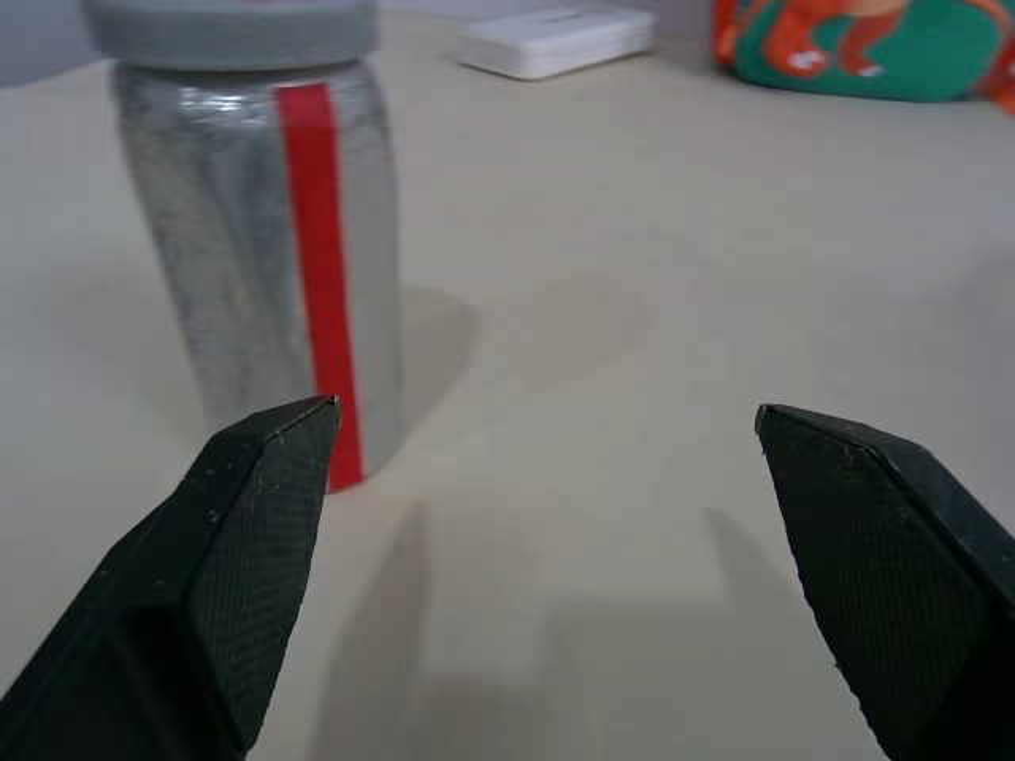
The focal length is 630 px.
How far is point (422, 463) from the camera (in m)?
0.172
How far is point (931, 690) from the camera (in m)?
0.063
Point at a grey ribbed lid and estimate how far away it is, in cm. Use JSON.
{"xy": [184, 35], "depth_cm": 9.9}
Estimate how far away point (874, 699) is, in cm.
7.1
